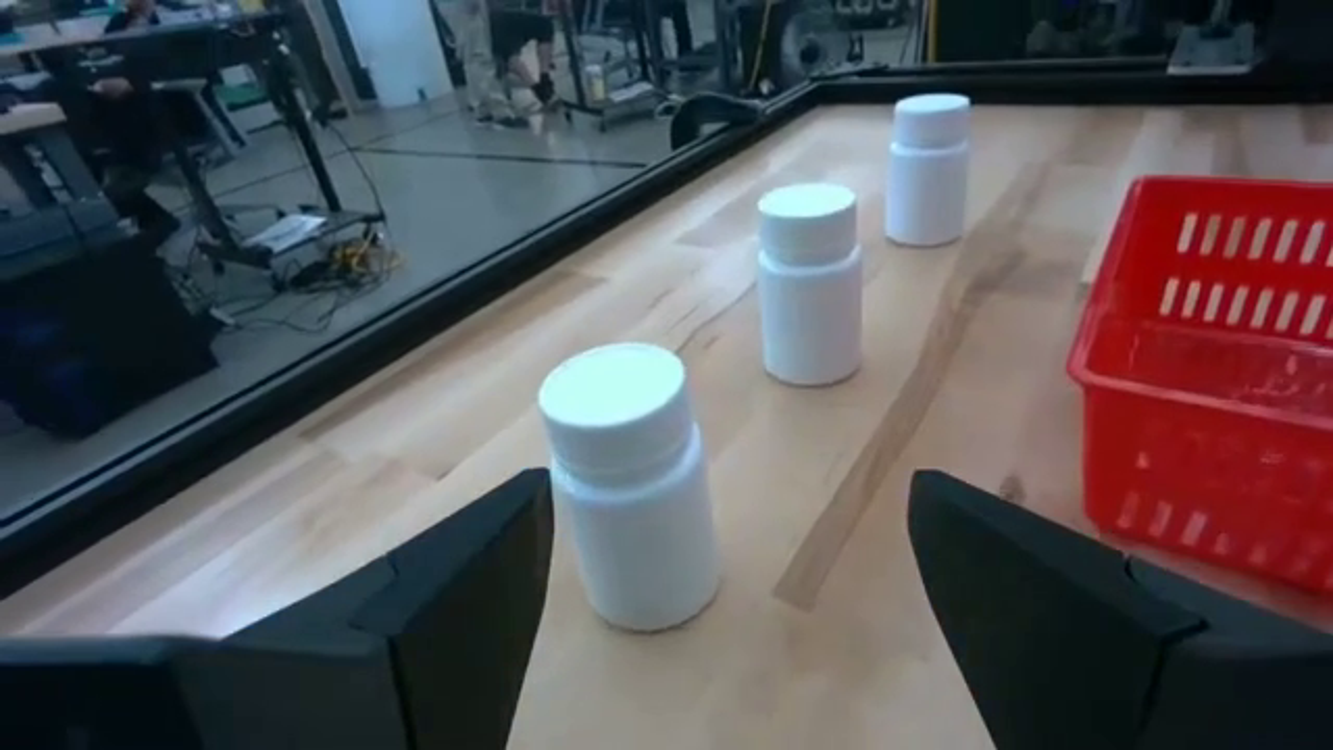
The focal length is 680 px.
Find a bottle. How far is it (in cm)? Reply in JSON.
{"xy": [613, 396], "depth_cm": 15.6}
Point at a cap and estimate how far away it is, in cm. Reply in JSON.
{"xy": [807, 211], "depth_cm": 23.6}
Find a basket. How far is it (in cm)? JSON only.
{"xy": [1200, 357], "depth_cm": 24.6}
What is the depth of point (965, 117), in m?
0.330
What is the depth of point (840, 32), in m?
3.493
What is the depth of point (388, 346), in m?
0.333
